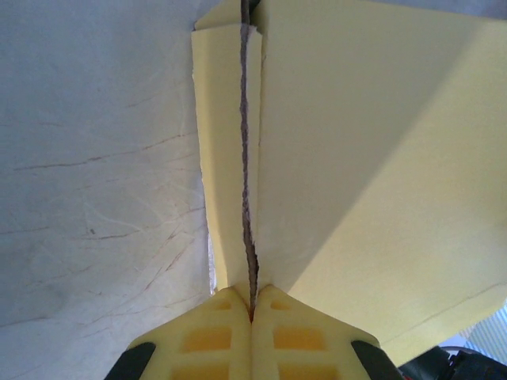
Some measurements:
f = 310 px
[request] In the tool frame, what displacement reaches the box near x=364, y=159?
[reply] 4.2 cm right; 3.2 cm up; 4.1 cm forward
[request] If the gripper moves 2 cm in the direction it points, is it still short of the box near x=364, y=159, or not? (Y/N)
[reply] Y
